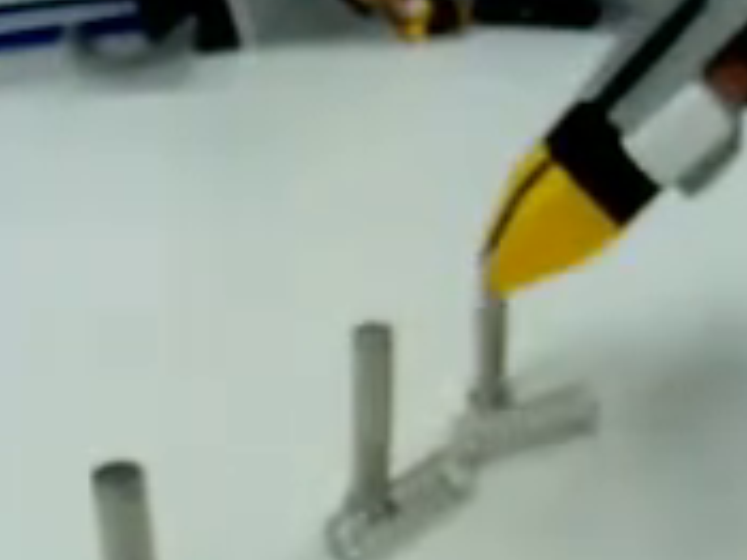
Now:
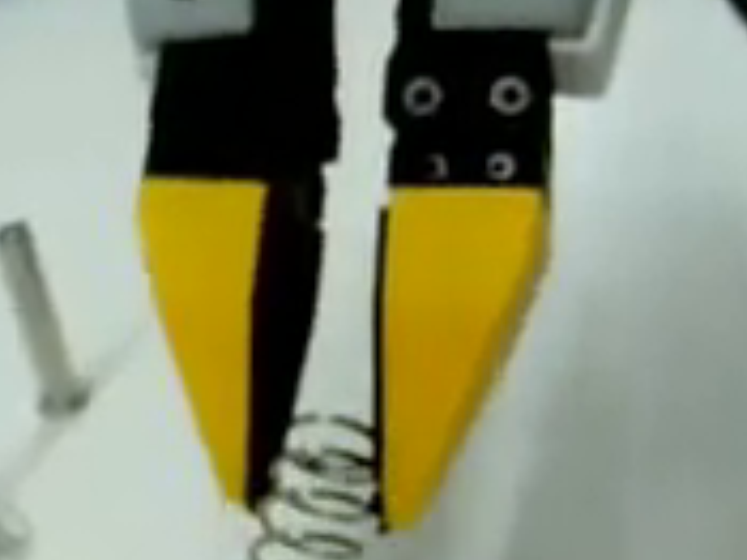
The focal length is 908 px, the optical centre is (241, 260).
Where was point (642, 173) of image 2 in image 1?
out of view
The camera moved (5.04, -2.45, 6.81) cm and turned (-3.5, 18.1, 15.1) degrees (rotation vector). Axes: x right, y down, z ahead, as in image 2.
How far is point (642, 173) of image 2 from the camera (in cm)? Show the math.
In image 1: out of view, so can't triangulate
Depth by eye ≈ 34.8 cm
